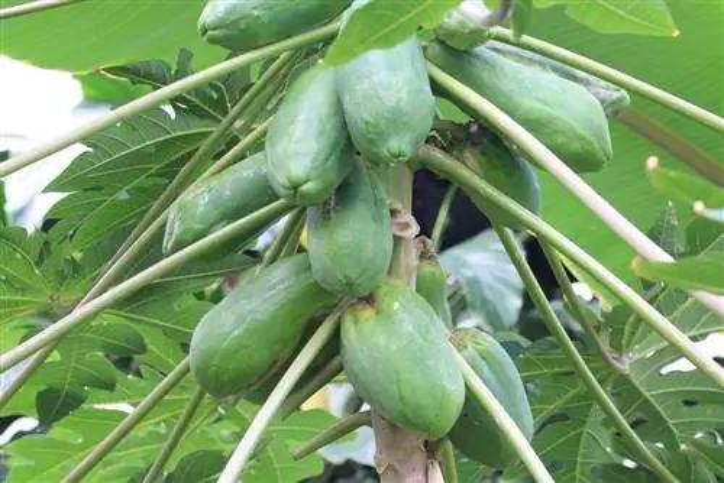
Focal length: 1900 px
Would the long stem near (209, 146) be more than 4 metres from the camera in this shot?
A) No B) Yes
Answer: A
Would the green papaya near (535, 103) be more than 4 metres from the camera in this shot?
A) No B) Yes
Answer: A
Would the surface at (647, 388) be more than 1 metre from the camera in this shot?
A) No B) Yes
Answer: B
